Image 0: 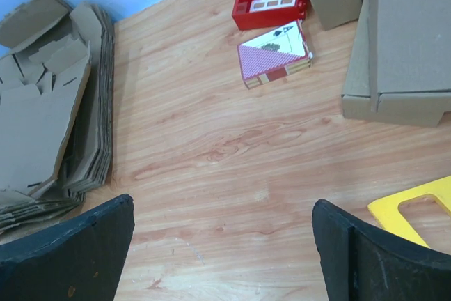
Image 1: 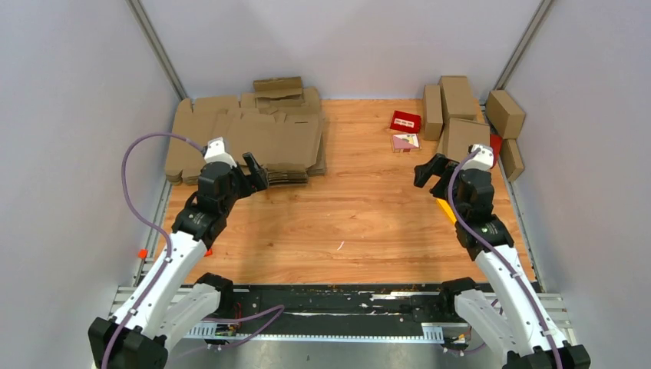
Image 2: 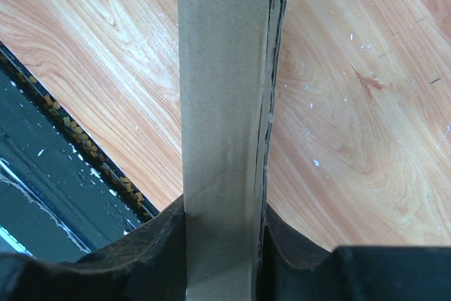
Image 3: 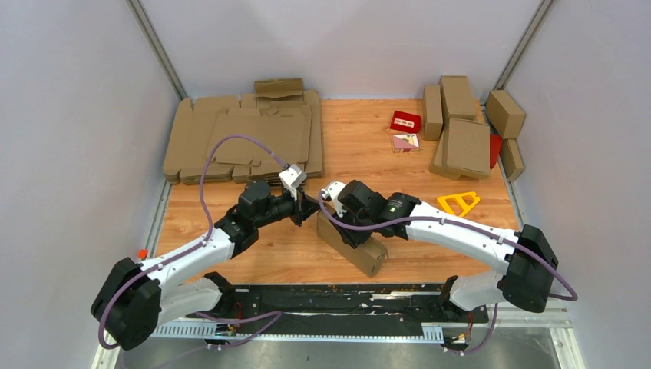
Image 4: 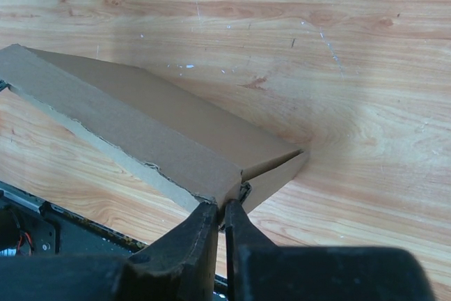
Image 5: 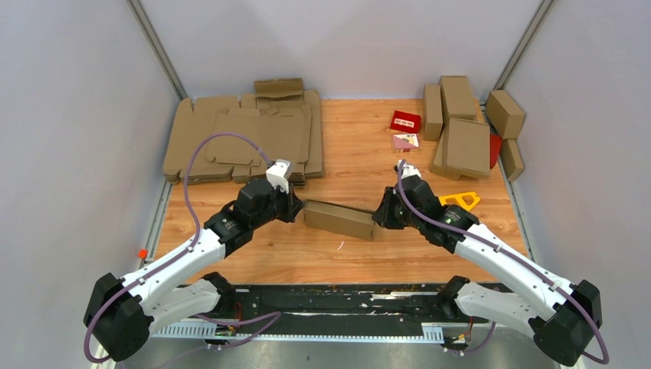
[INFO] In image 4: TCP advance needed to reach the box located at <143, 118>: 4.4 cm
